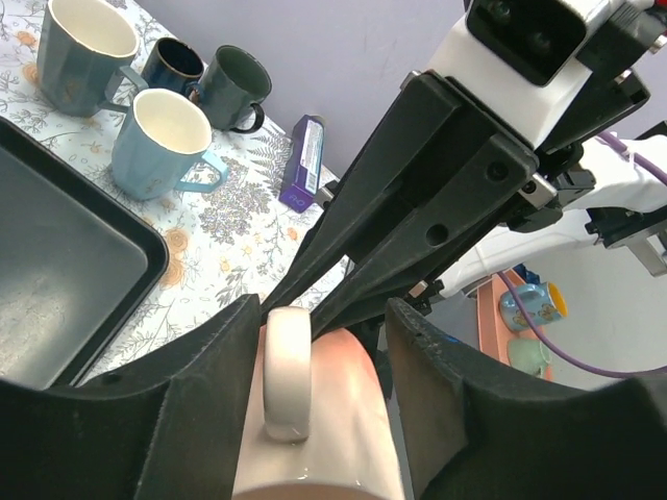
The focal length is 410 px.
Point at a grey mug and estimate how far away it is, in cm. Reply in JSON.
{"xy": [89, 44], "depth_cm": 42.3}
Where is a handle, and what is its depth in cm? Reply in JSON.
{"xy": [210, 156], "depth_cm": 44.3}
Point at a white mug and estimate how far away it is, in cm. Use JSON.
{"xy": [318, 442], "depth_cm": 13.5}
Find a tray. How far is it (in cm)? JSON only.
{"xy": [81, 260], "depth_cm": 40.5}
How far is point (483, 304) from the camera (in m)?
0.887
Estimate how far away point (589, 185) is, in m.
0.300
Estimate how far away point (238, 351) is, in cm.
11.0
